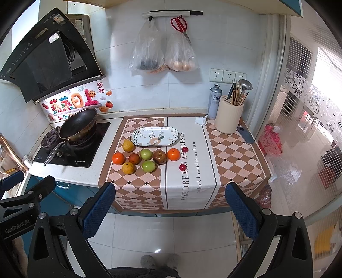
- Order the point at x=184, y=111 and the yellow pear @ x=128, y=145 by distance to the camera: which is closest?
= yellow pear @ x=128, y=145
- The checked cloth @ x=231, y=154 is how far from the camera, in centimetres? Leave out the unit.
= 65.9
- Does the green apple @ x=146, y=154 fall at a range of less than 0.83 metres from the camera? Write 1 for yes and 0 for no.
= 1
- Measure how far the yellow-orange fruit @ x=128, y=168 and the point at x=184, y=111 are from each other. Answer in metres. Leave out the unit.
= 0.576
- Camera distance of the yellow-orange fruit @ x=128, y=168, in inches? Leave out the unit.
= 22.6
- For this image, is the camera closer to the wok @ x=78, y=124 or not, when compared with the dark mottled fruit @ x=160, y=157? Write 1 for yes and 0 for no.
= 0
